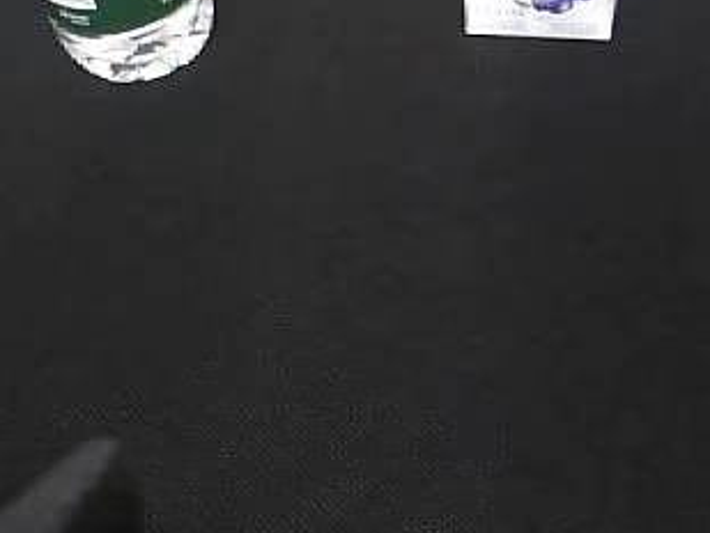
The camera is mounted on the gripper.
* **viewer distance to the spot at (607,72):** 363 mm.
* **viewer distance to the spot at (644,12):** 380 mm.
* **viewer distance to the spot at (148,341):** 322 mm.
